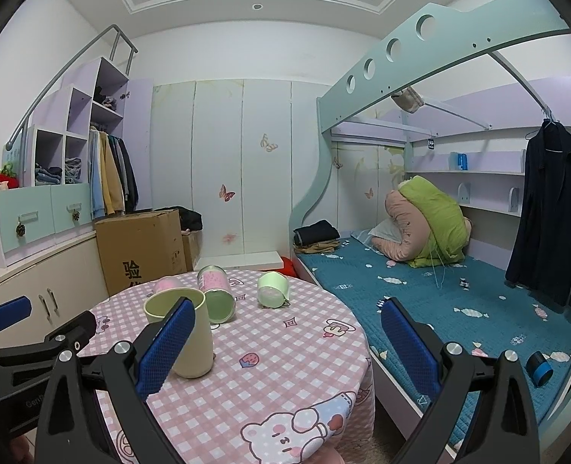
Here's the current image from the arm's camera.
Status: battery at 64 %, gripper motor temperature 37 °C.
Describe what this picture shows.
A gripper reaches into a room with cups on a pink checked cloth, a bed with a teal sheet, and shelves and hanging clothes around the walls.
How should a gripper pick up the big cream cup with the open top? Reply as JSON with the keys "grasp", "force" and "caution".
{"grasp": "close the fingers around opposite sides of the cup", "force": "gentle", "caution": "keep it upright and avoid knocking the cups behind it"}
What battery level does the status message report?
The battery is at 64 %.
I need the actual distance from the surface at (321, 127) to the point at (457, 290), not the on-screen one.
1.50 meters
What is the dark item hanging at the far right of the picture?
A dark piece of clothing
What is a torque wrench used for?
It is used to tighten a bolt or nut to a set torque.
